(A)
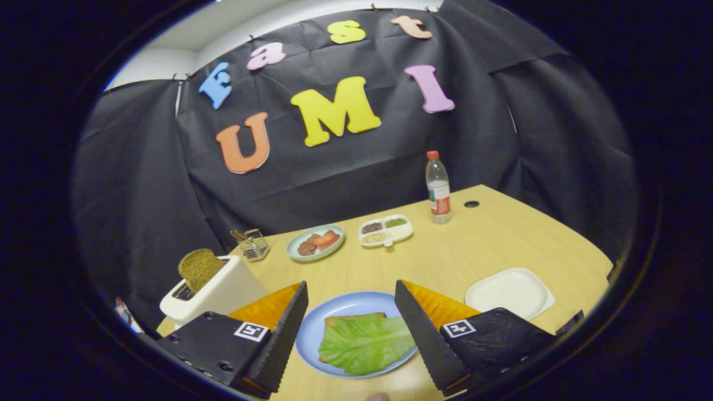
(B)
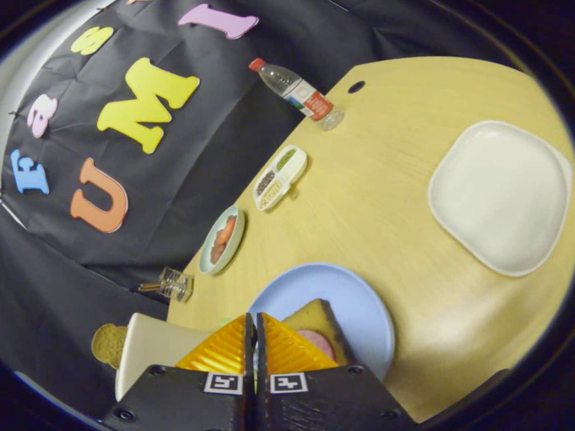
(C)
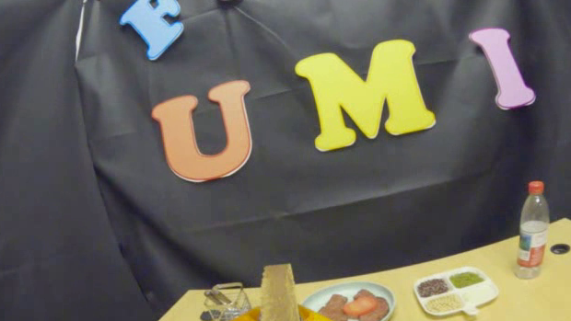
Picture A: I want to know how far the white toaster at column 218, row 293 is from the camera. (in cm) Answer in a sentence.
The z-distance from the camera to the white toaster at column 218, row 293 is 18.3 centimetres.

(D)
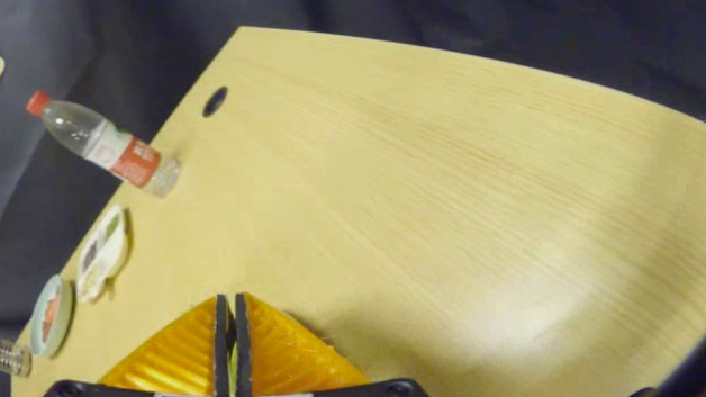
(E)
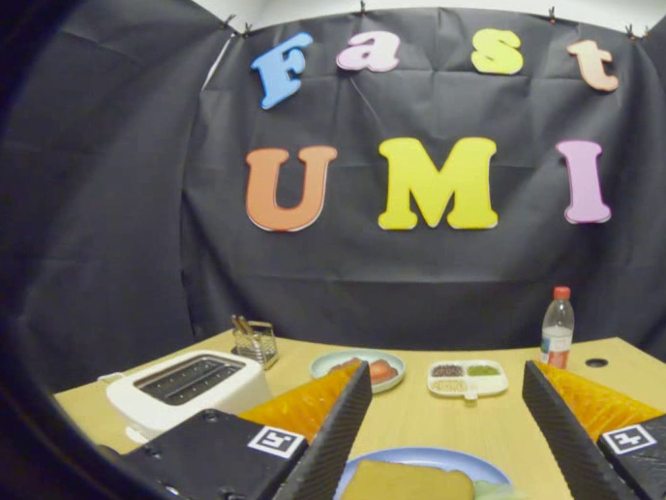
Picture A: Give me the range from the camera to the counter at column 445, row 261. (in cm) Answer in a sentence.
Measured from the camera, the counter at column 445, row 261 is 36.3 centimetres away.

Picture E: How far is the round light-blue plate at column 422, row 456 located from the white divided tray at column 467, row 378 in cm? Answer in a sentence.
The 3D distance between the round light-blue plate at column 422, row 456 and the white divided tray at column 467, row 378 comes to 28.8 centimetres.

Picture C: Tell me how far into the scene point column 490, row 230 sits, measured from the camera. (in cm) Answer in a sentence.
Point column 490, row 230 has a depth from the camera of 75.9 centimetres.

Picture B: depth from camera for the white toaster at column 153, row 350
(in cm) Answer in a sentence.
The camera depth at the white toaster at column 153, row 350 is 18.5 centimetres.

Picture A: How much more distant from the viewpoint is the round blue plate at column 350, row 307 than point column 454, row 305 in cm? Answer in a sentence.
The camera's distance to the round blue plate at column 350, row 307 is greater than its distance to point column 454, row 305 by 20.9 centimetres.

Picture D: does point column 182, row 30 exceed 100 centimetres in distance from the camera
no

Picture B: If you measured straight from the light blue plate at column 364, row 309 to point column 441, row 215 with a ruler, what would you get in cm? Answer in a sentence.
A string stretched from the light blue plate at column 364, row 309 to point column 441, row 215 would measure 12.3 centimetres.

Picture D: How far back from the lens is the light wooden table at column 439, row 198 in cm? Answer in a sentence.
By my estimate, the light wooden table at column 439, row 198 is 20.5 centimetres from the camera.

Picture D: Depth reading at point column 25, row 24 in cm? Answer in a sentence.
The camera sees point column 25, row 24 at a depth of 41.9 centimetres.

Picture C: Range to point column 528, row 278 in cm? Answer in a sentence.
By my estimate, point column 528, row 278 is 40.0 centimetres from the camera.

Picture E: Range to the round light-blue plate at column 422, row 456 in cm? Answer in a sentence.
The camera depth at the round light-blue plate at column 422, row 456 is 29.8 centimetres.

